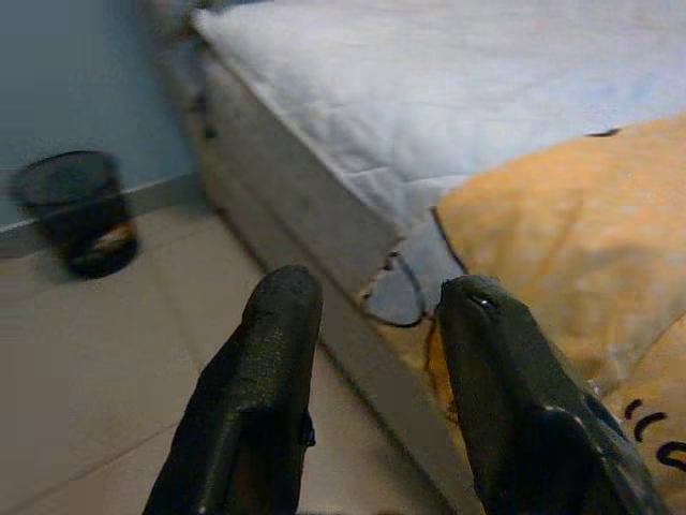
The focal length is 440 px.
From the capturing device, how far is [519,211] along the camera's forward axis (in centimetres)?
42.1

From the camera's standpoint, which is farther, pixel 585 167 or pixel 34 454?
pixel 34 454

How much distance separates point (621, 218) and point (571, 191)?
0.051 meters

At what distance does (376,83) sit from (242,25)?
1.288ft

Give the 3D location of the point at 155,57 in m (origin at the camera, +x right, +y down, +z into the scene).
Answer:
(-0.478, -0.506, 1.079)

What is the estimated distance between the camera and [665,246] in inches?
13.48

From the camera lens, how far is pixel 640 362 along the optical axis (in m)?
0.333

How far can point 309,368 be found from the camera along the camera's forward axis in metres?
0.075

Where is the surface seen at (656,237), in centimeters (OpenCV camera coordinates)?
(24.6, -1.9, 34.9)

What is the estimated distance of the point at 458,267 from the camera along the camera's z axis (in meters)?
0.465

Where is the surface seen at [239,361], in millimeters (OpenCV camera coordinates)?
(-16, 15, 66)

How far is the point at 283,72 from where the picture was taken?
740mm

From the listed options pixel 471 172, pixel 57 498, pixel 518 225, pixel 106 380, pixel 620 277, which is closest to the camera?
pixel 620 277

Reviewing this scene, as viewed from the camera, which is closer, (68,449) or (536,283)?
(536,283)

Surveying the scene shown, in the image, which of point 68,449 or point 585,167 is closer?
point 585,167

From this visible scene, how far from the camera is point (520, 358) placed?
6.7 centimetres

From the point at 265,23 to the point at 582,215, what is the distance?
728mm

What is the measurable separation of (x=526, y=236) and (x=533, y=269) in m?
0.033

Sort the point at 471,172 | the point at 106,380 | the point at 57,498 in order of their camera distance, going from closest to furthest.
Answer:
the point at 471,172 < the point at 57,498 < the point at 106,380

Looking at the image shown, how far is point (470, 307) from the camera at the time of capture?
0.277 ft

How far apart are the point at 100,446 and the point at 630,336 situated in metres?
0.903

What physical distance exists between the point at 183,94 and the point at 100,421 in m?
0.747

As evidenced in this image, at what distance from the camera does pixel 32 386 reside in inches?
36.01
